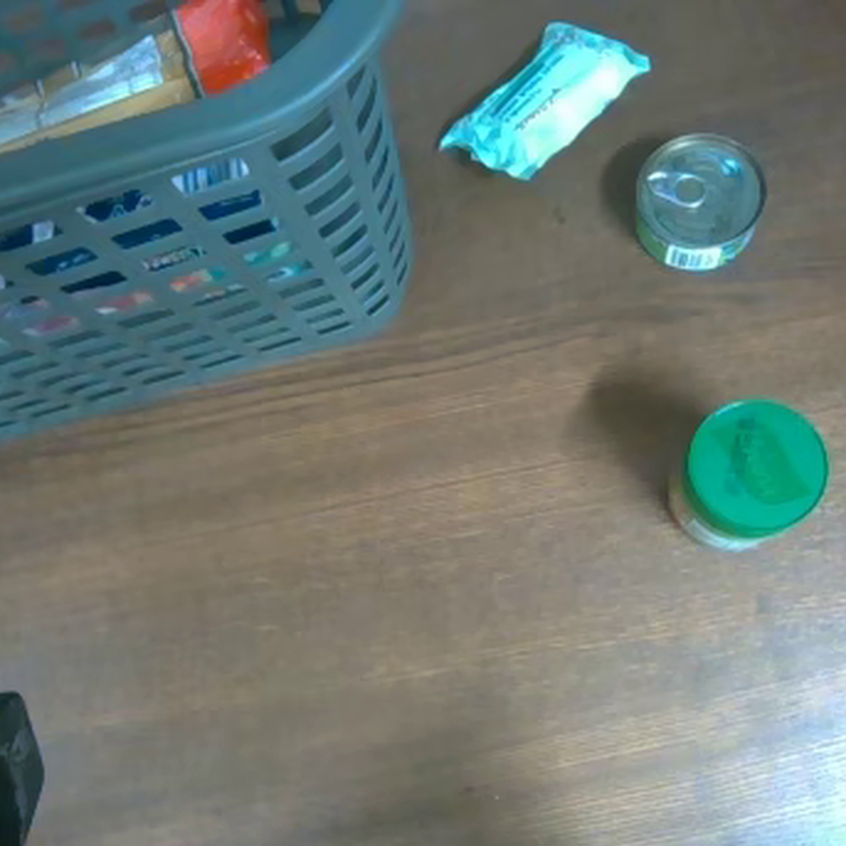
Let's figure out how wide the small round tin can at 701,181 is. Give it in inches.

approximately 2.9 inches

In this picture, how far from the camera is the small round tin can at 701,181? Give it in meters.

approximately 0.477 meters

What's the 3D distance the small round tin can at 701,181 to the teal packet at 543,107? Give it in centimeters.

approximately 10.8 centimeters

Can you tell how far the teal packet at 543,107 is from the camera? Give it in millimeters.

approximately 498 millimeters

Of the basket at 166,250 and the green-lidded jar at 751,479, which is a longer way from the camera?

the green-lidded jar

